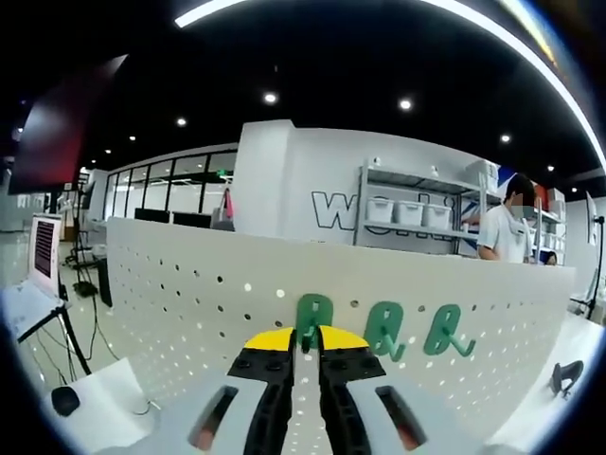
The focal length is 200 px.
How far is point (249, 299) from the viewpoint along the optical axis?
0.463ft

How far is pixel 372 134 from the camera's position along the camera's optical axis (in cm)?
241.7

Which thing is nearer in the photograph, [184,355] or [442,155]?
[184,355]

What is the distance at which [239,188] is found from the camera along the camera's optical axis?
8.077 ft

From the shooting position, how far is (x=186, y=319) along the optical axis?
0.511 ft

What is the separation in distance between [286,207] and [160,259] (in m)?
2.46

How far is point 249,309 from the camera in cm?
14.1

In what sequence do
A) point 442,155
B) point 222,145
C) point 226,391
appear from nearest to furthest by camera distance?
point 226,391 < point 442,155 < point 222,145

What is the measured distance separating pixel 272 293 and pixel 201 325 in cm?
8.5

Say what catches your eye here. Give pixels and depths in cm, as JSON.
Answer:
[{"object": "pegboard", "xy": [170, 303], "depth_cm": 15.9}]

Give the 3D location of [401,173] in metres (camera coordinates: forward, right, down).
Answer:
(1.839, 0.991, -0.625)

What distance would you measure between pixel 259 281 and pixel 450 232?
7.454 feet

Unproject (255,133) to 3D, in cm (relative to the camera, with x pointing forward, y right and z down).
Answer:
(244.5, -70.2, -139.3)

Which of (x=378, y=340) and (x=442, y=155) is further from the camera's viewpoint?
(x=442, y=155)

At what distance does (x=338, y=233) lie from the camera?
2481 millimetres

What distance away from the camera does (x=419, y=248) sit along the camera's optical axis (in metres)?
2.26

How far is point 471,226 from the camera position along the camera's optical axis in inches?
75.03

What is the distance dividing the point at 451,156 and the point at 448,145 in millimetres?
187
